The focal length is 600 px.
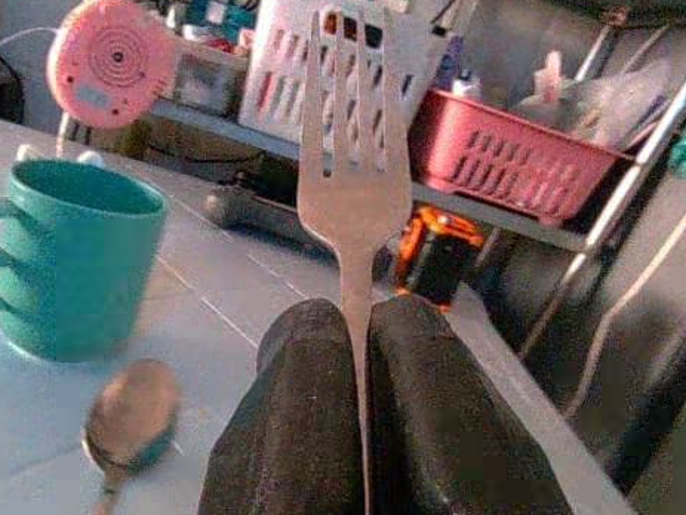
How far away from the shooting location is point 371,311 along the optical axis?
0.341 feet

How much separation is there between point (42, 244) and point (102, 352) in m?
0.07

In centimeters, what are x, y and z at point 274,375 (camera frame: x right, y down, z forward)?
(-0.8, 1.4, 7.1)

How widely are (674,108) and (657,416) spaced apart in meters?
0.40

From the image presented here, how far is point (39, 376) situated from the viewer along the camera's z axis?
0.29 m

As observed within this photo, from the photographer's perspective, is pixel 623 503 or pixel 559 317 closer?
pixel 623 503

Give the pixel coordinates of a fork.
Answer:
(351, 159)

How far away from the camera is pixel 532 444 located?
6.7 cm

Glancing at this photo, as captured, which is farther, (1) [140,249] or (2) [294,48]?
(2) [294,48]

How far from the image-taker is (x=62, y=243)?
0.884 feet

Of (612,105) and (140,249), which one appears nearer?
(140,249)

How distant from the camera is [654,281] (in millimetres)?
791

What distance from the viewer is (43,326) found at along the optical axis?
0.932ft

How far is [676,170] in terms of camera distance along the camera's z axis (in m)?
0.78

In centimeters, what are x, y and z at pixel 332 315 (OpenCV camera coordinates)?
(-0.2, 0.8, 8.6)

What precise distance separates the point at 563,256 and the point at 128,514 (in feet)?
2.72

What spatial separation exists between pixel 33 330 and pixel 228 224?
1.115ft

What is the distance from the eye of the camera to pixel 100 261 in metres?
0.28
